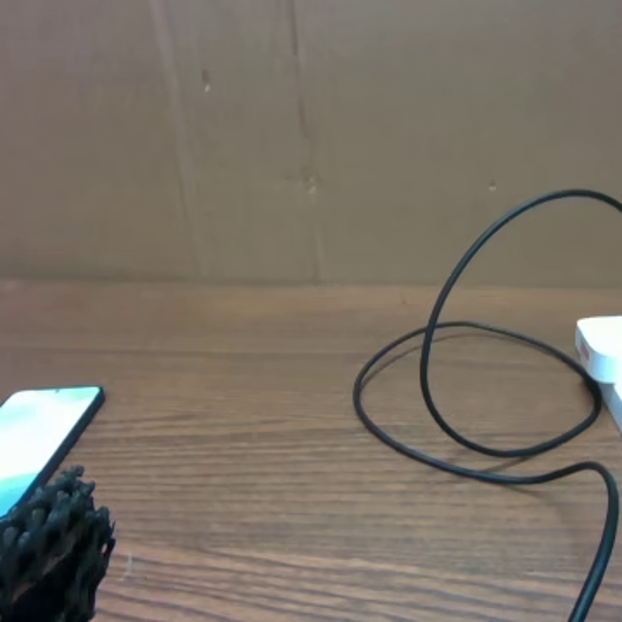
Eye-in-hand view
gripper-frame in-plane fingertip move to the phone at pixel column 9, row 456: left: 26.2 cm; down: 17.8 cm
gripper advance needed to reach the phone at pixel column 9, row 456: 22.9 cm
